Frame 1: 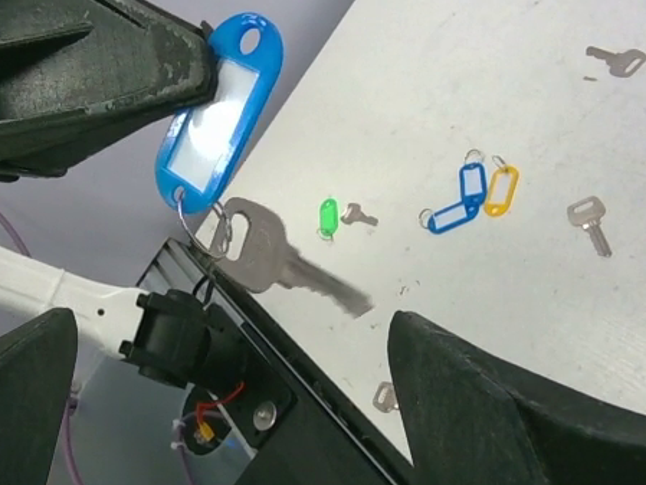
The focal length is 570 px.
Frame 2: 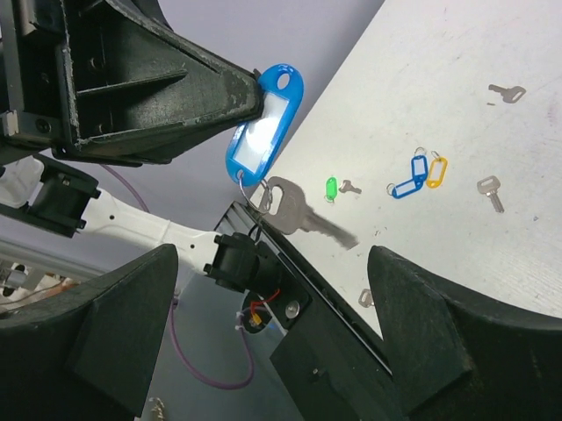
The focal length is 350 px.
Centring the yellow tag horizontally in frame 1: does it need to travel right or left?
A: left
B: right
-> A
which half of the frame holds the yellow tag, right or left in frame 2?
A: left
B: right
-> B
